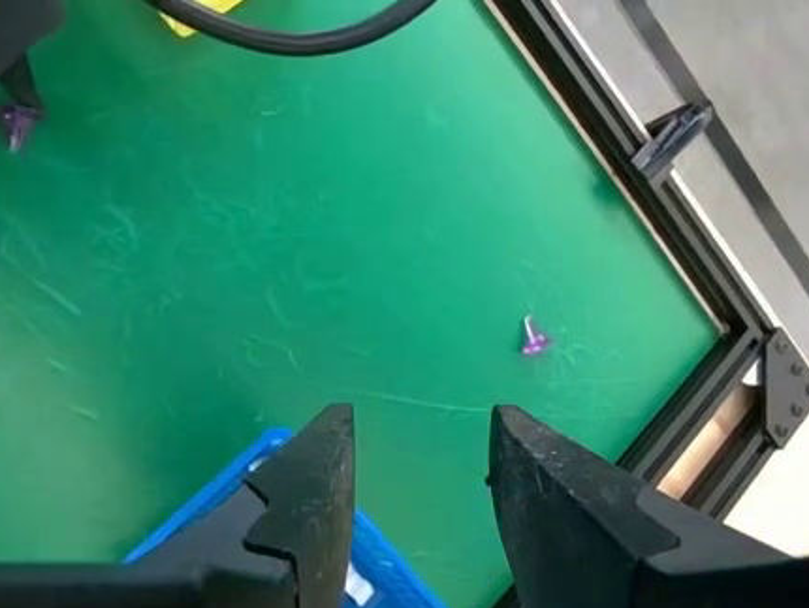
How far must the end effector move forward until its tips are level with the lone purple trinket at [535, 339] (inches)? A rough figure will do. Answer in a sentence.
The gripper's remaining advance to be level with the lone purple trinket at [535, 339] is 10 in.

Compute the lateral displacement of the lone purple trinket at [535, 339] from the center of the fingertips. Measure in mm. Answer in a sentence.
Compared with the fingertips, the lone purple trinket at [535, 339] sits off to the side by 82 mm right.

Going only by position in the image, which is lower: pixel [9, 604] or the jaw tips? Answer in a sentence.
Pixel [9, 604] is lower in the image.

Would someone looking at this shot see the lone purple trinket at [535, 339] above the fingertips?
Yes.

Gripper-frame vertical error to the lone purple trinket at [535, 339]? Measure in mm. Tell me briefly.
It's 79 mm down in the gripper's frame.

